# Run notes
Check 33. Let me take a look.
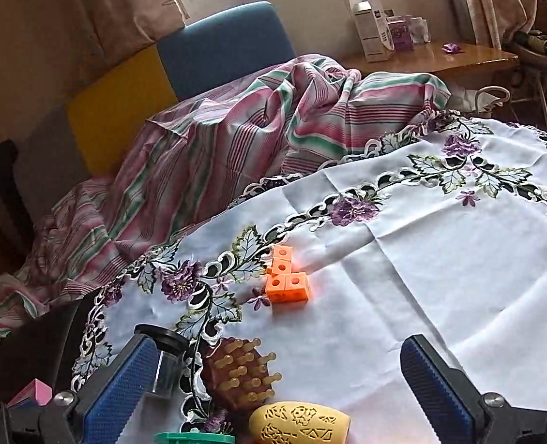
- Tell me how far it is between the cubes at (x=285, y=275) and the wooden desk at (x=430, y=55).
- Roughly 0.950m.
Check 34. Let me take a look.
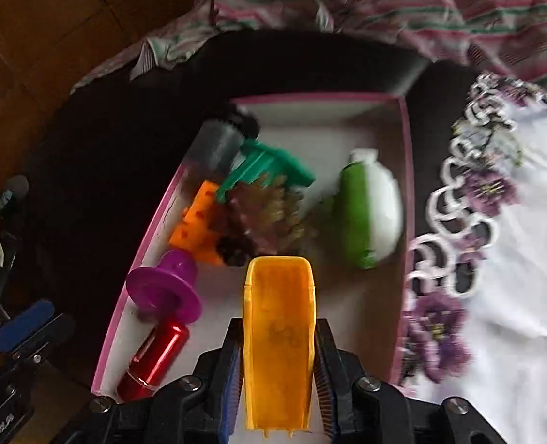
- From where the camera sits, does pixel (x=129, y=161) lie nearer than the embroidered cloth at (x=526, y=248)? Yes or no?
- No.
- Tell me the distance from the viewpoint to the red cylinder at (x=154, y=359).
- Roughly 0.170m.
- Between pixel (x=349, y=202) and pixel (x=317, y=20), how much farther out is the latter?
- Roughly 0.287m.
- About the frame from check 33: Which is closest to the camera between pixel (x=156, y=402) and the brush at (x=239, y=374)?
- The brush at (x=239, y=374).
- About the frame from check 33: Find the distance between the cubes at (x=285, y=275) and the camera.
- Roughly 0.291m.
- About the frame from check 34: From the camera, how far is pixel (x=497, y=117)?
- Roughly 0.240m.
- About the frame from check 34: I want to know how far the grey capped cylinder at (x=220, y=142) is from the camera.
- Roughly 0.244m.
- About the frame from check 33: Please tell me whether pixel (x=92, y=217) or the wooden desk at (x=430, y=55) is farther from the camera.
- The wooden desk at (x=430, y=55).
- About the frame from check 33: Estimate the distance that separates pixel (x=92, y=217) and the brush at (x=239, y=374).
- Roughly 0.627m.
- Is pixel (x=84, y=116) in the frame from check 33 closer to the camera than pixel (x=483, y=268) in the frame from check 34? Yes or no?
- No.
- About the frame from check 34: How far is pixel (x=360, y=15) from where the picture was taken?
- Roughly 0.482m.
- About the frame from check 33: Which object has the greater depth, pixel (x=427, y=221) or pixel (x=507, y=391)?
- Pixel (x=427, y=221).
